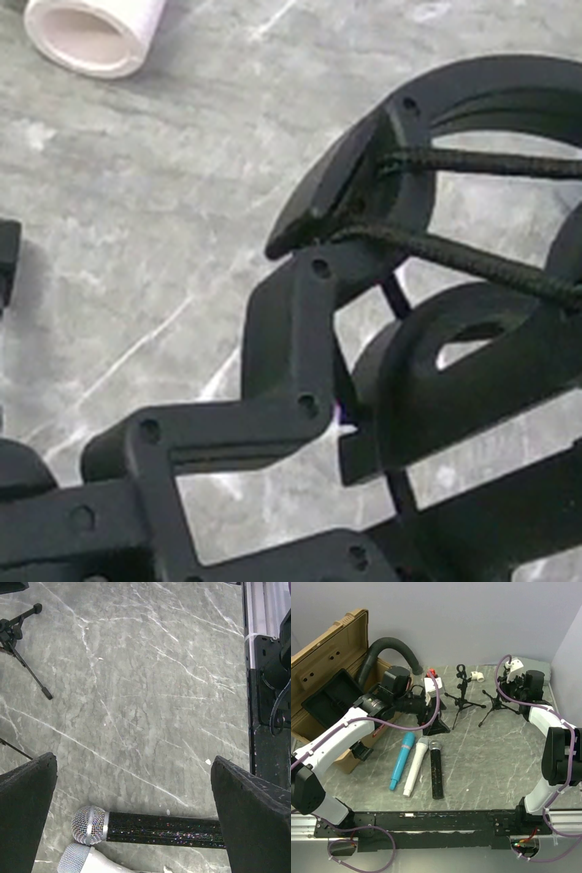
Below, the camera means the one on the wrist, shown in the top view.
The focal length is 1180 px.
The point at (534, 188) is how far from the camera?
A) 35.8 cm B) 66.2 cm
A)
The point at (575, 33) is how far from the camera?
A) 38.4 cm B) 83.7 cm
A)
The point at (288, 334) is how far from the camera?
A) 8.5 cm B) 12.1 cm
B)
The point at (353, 82) is how far from the camera?
A) 52.8 cm B) 35.5 cm C) 23.8 cm D) 16.0 cm
B)
The point at (269, 309) is how far from the camera?
A) 12.6 cm B) 23.9 cm C) 45.6 cm
A)
The point at (396, 423) is how far from the camera?
A) 48.0 cm B) 27.0 cm C) 8.6 cm D) 15.2 cm
D)
